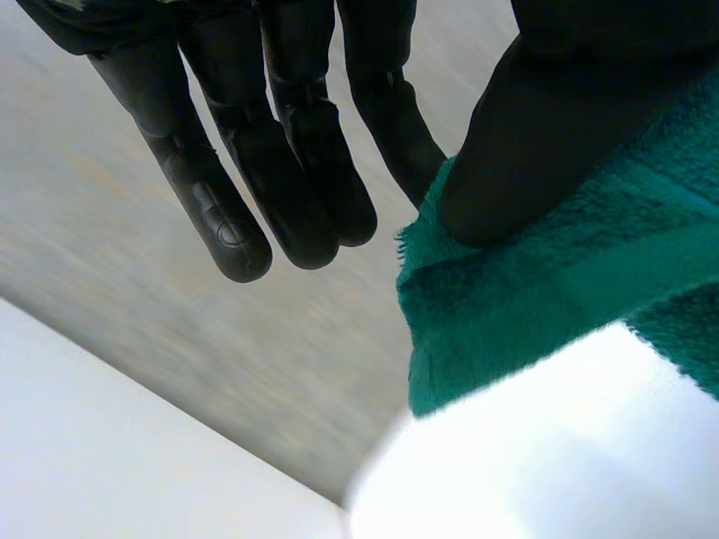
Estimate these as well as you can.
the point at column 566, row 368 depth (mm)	485
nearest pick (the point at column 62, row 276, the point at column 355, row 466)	point at column 62, row 276
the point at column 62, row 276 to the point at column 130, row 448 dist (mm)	276
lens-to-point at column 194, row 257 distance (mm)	656
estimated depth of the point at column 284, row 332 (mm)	691
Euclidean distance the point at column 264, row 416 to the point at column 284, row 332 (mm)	140
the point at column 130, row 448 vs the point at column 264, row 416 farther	point at column 264, row 416
